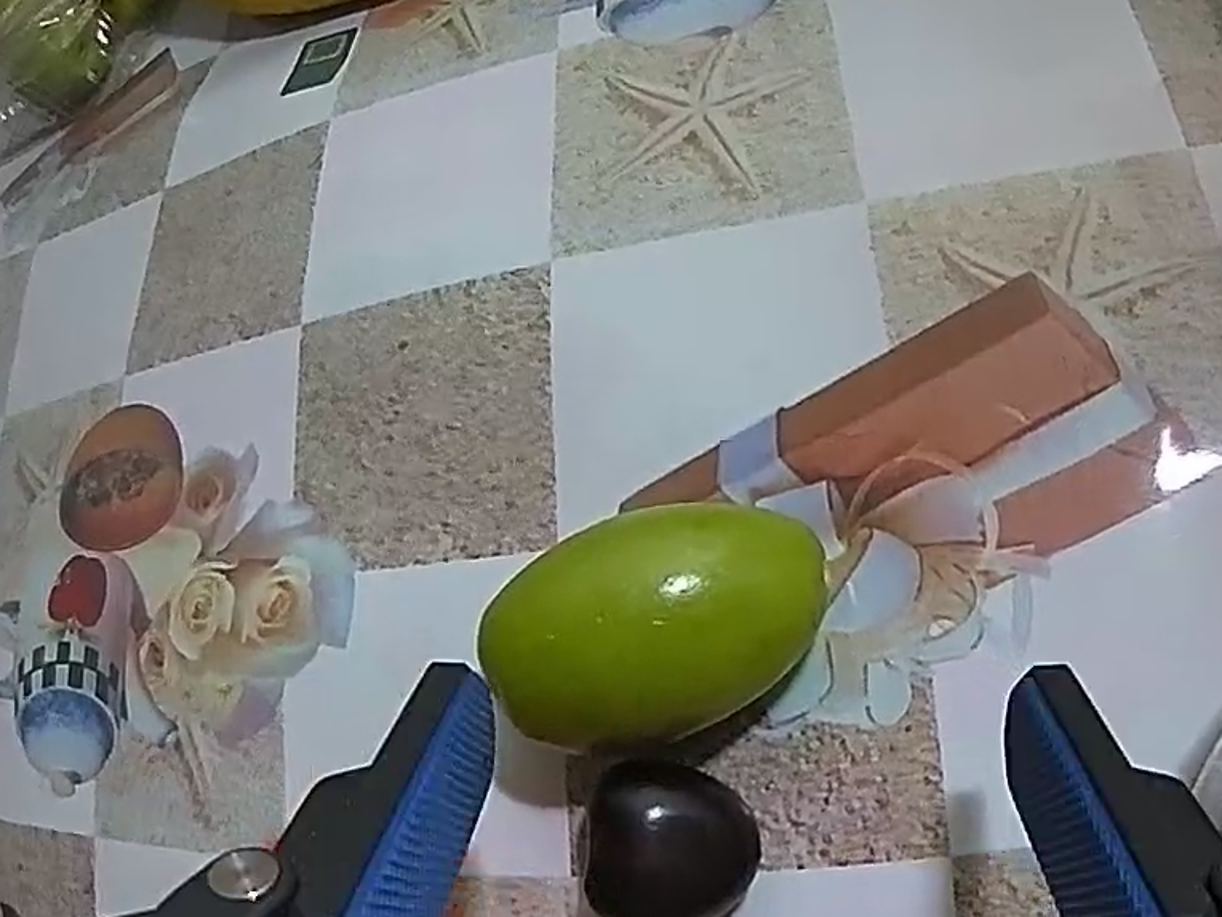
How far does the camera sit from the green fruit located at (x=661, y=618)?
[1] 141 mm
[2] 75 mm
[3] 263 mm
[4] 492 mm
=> 1
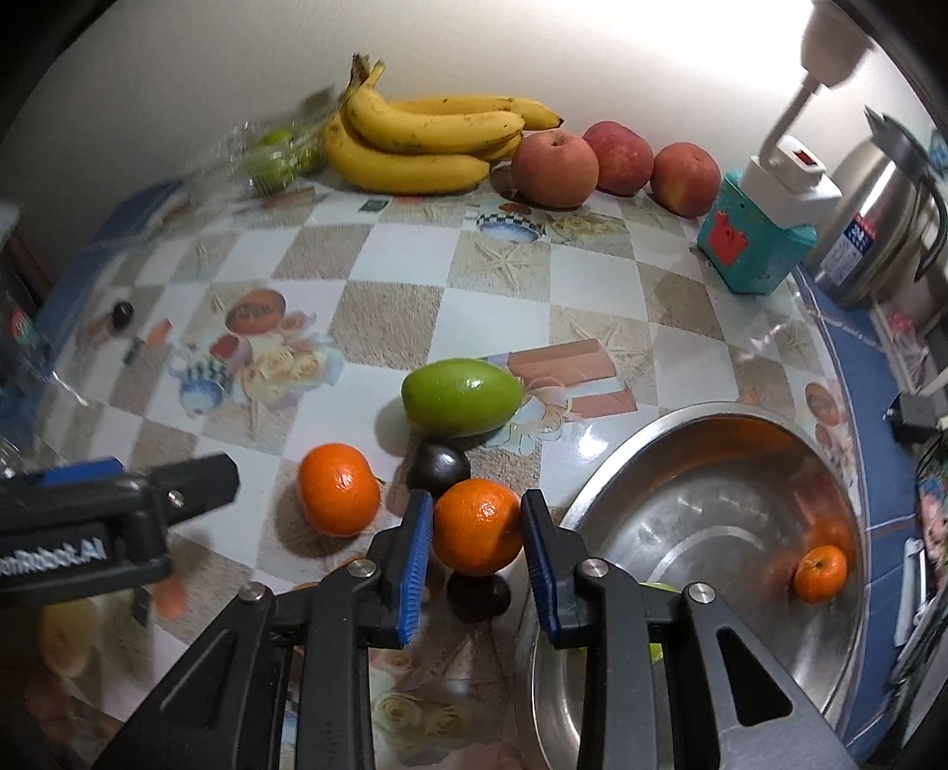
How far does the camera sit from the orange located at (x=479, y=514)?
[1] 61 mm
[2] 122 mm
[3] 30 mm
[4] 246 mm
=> 2
